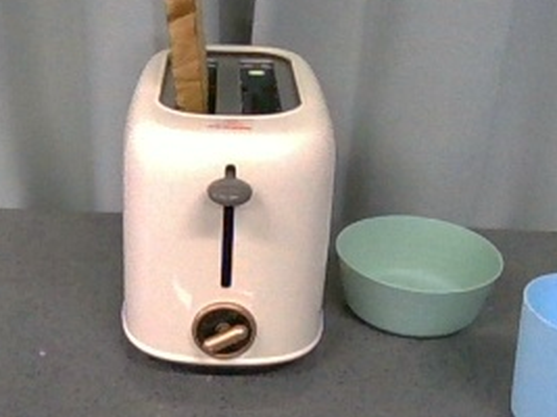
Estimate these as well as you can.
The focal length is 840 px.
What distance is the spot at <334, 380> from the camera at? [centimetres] Maybe 54.5 centimetres.
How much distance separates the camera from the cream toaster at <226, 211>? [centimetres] 47.8 centimetres or so.
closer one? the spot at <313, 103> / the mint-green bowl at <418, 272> The spot at <313, 103> is closest.
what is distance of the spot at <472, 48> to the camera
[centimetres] The camera is 70.5 centimetres from the spot at <472, 48>.
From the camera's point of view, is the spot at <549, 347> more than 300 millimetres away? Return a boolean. True
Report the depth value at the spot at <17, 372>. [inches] 20.7 inches, roughly.
